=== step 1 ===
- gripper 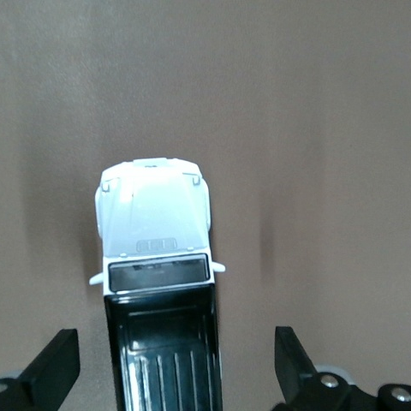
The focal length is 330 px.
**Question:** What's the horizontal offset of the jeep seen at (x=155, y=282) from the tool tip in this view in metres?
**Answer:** It comes to 0.007 meters left.

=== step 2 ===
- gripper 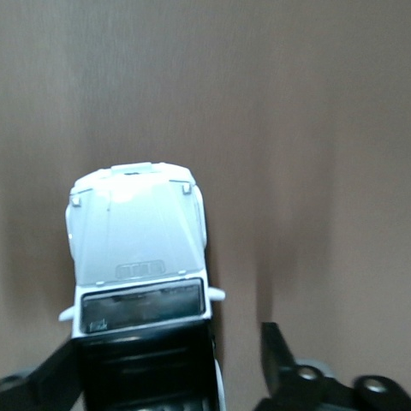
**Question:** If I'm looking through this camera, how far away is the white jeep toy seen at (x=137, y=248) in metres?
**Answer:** Roughly 0.124 meters.

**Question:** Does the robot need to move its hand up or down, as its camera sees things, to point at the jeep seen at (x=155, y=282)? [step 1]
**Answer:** I'd say up.

